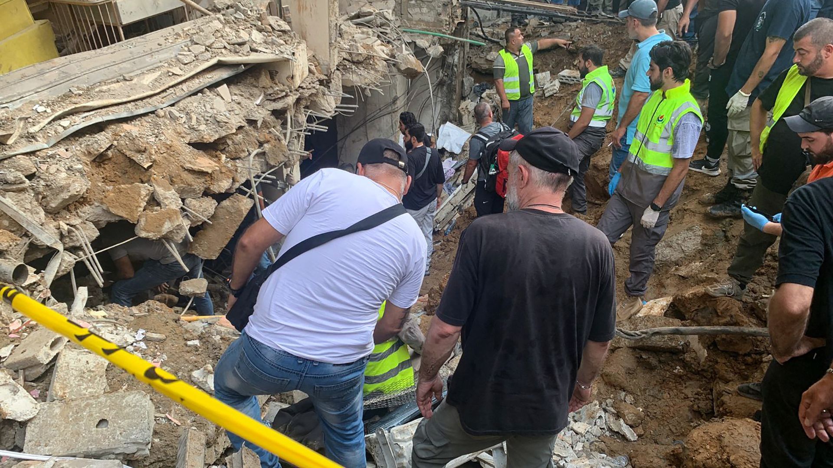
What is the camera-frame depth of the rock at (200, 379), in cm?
314.1
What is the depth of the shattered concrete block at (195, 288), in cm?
417.6
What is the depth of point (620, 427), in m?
3.254
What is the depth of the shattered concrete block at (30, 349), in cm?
274.6
